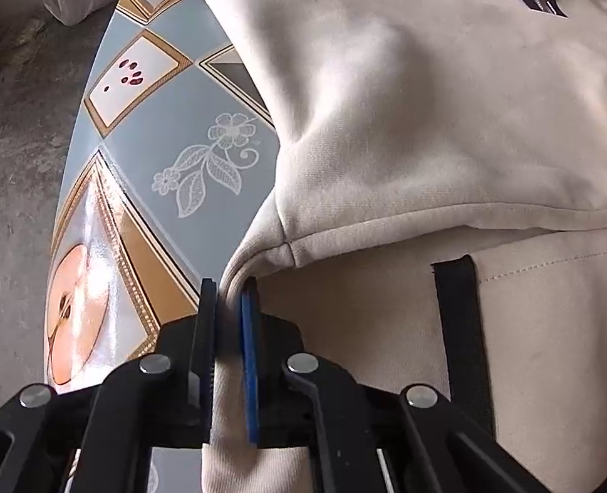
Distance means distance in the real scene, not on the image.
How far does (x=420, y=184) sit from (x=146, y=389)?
110mm

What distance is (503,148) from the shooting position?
157 mm

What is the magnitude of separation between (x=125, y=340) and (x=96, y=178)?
0.09 meters

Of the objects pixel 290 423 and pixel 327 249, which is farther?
pixel 327 249

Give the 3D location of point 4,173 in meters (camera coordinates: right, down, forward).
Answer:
(-0.726, -0.163, 0.720)

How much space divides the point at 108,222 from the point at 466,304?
0.16m

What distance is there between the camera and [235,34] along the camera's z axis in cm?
17.8

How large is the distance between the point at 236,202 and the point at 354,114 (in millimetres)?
61

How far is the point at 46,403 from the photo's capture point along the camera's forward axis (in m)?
0.06

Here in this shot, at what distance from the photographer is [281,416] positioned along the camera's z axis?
7.6 centimetres

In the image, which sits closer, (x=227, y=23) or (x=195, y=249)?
(x=195, y=249)

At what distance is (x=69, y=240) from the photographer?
17.1cm

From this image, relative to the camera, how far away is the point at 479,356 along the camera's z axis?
0.13 meters

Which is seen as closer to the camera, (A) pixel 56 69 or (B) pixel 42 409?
(B) pixel 42 409

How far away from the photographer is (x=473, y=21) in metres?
0.20

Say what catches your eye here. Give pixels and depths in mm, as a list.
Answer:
- cream zip jacket [445,99]: 166 mm
- round table [163,149]: 172 mm

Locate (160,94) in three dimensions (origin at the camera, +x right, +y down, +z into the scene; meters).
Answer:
(-0.076, -0.082, 0.187)

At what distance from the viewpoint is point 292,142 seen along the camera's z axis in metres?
0.15
